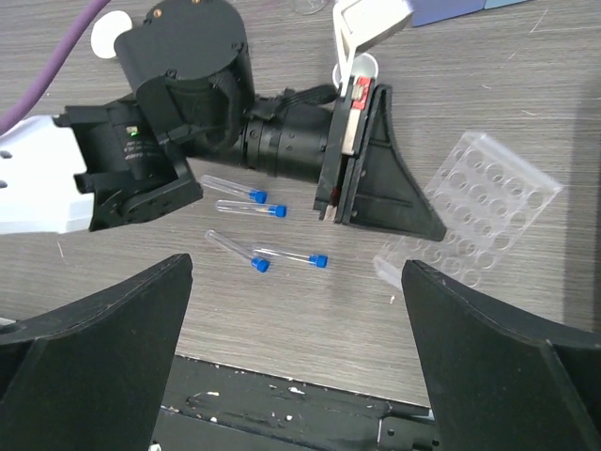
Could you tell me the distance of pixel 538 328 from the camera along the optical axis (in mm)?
79

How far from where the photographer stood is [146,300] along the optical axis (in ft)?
0.355

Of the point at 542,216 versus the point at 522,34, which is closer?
the point at 542,216

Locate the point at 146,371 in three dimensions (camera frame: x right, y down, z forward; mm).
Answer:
(-47, 44, 109)

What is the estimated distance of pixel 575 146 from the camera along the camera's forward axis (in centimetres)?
33.9

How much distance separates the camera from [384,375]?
358mm

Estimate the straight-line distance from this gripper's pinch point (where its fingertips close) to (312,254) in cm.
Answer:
24.2

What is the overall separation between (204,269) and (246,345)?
0.098 meters

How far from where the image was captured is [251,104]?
0.237 meters

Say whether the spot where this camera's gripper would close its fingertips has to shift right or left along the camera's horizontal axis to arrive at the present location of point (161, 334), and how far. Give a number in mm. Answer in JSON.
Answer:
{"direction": "left", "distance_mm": 43}

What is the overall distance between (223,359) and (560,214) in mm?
367

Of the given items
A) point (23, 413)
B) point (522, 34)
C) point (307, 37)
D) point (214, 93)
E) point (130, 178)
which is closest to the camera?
point (23, 413)

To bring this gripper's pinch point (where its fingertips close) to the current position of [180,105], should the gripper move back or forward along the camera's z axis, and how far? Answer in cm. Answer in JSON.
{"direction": "forward", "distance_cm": 5.7}

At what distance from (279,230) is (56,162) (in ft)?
0.745

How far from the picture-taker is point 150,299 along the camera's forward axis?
0.112m

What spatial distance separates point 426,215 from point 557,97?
203 millimetres

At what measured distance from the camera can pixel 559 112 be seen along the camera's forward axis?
0.346m

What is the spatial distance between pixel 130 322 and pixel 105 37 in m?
0.517

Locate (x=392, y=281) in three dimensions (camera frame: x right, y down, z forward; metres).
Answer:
(0.090, 0.055, 0.363)

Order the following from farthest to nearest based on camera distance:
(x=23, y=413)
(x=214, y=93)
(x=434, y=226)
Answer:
1. (x=434, y=226)
2. (x=214, y=93)
3. (x=23, y=413)

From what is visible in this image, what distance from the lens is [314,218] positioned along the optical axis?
0.395 meters

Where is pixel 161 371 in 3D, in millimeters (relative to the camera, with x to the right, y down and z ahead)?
(-47, 49, 122)

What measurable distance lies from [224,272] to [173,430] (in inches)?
7.25

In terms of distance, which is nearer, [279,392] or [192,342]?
[279,392]

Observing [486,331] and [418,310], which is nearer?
[486,331]

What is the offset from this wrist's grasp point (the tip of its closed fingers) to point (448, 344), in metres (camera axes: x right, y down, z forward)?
(0.045, 0.016, -0.045)

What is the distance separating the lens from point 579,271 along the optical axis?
326mm
